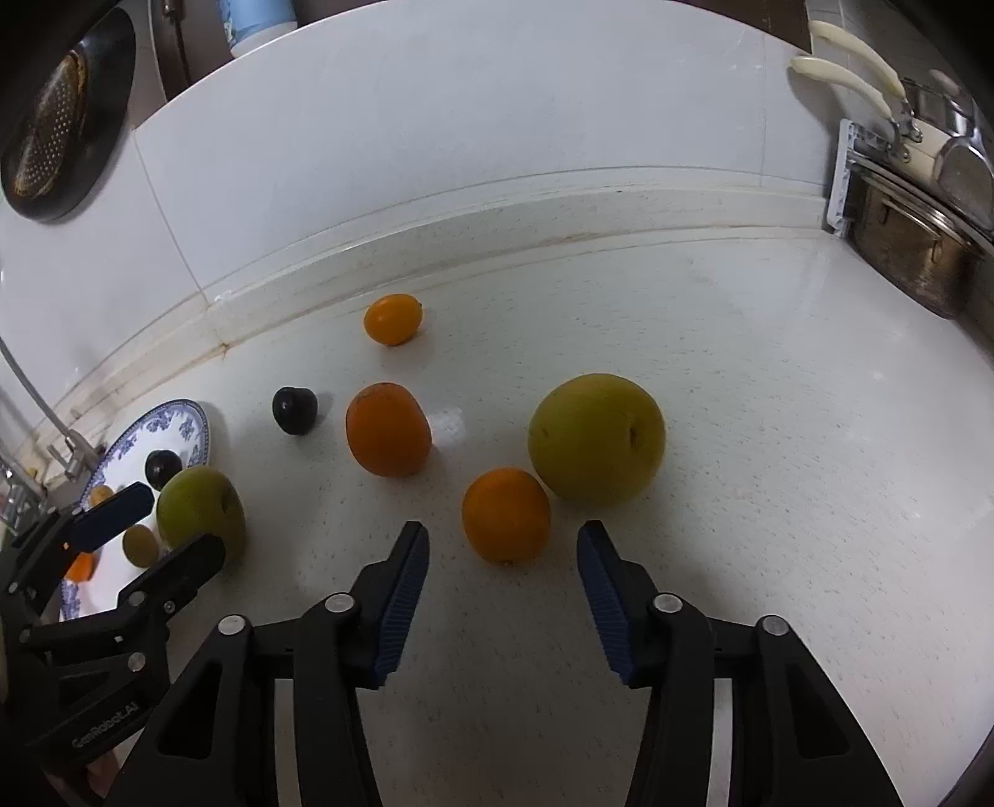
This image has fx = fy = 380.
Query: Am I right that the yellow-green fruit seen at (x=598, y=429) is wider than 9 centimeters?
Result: nope
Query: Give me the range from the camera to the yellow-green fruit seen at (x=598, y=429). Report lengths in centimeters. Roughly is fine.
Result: roughly 11 centimeters
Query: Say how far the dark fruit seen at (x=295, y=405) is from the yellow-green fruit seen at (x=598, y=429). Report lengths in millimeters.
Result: roughly 155 millimeters
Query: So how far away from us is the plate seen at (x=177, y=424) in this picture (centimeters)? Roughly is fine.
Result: roughly 21 centimeters
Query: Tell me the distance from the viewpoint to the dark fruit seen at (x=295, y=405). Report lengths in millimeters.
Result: roughly 182 millimeters
